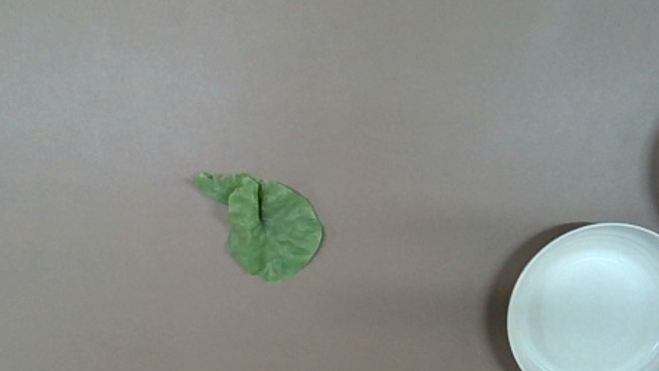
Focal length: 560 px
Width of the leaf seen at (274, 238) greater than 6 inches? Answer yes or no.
No.

